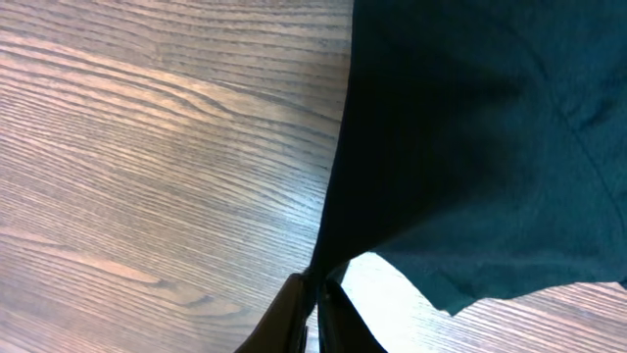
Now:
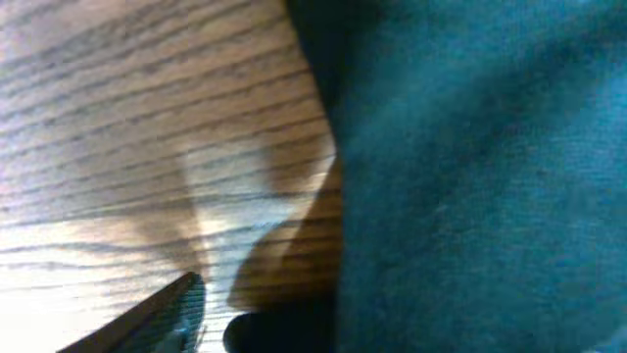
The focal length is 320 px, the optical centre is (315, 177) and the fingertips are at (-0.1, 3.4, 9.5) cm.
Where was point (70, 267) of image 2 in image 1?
[193, 107]
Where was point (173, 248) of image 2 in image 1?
[248, 119]
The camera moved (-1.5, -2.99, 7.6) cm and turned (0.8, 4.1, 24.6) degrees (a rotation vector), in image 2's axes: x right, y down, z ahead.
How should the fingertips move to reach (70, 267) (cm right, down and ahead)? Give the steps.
Same point in image 1: (193, 107)
Lens distortion: small
Corrected for the turn = (193, 107) rotated by (-0.8, -4.1, -24.6) degrees = (149, 173)
Parallax in y = 173 - 267 = -94 px
Pixels from centre = 173 - 177 = -4 px
Depth = (focal length * move down - pixels from centre * move ahead) / parallax = (320 * (-2.99) - (-4) * 7.6) / (-94) = (-956.8 - (-30.4)) / (-94) = -926.4 / (-94) = 9.9 cm
Right of the camera ~ -7.7 cm
Down from the camera ~ 2.8 cm
Offset = (right, down, depth) - fingertips = (-7.7, 2.8, 9.9) - (-0.1, 3.4, 9.5) = (-7.6, -0.6, 0.4) cm
Is that point where the fingertips would close? no
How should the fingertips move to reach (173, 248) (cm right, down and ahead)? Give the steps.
Same point in image 1: (248, 119)
Lens distortion: small
Corrected for the turn = (248, 119) rotated by (-0.8, -4.1, -24.6) degrees = (207, 161)
Parallax in y = 161 - 248 = -87 px
Pixels from centre = 161 - 177 = -16 px
Depth = (focal length * move down - pixels from centre * move ahead) / parallax = (320 * (-2.99) - (-16) * 7.6) / (-87) = (-956.8 - (-121.6)) / (-87) = -835.2 / (-87) = 9.6 cm
Right of the camera = (x - centre x) * depth / focal length = (173 - 315) * 9.6 / 320 = -4.3 cm
Down from the camera = (y - centre y) * depth / focal length = (248 - 177) * 9.6 / 320 = 2.1 cm
Offset = (right, down, depth) - fingertips = (-4.3, 2.1, 9.6) - (-0.1, 3.4, 9.5) = (-4.2, -1.3, 0.1) cm
Is that point where the fingertips would close? maybe
